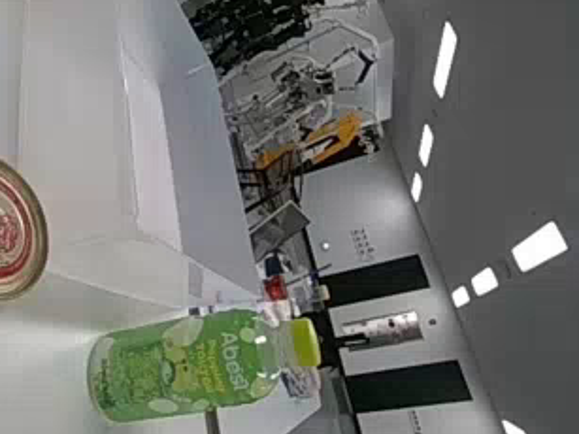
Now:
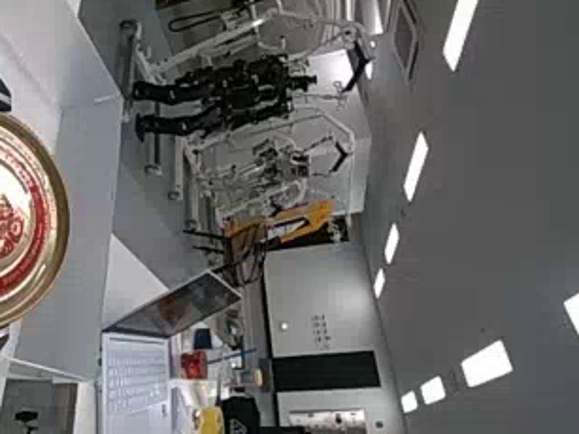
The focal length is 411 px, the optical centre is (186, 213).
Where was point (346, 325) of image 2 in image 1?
[387, 234]
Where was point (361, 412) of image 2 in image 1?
[412, 313]
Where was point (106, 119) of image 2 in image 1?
[203, 87]
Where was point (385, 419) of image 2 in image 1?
[438, 316]
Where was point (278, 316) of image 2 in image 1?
[318, 237]
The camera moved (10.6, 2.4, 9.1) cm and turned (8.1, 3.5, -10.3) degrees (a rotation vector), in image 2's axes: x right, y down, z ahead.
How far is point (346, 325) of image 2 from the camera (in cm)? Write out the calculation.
In image 1: (387, 234)
Lens distortion: small
With the camera's turn undone = (387, 234) rotated by (-8.1, -3.5, 10.3) degrees = (349, 325)
Disparity in x = 349 - 346 = 3 px, too small to triangulate
Depth by eye ≈ 697.6 cm
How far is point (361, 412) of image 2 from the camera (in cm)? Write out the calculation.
In image 1: (412, 313)
Lens distortion: small
With the camera's turn undone = (412, 313) rotated by (-8.1, -3.5, 10.3) degrees = (364, 411)
Disparity in x = 364 - 361 = 3 px, too small to triangulate
Depth by eye ≈ 659.6 cm
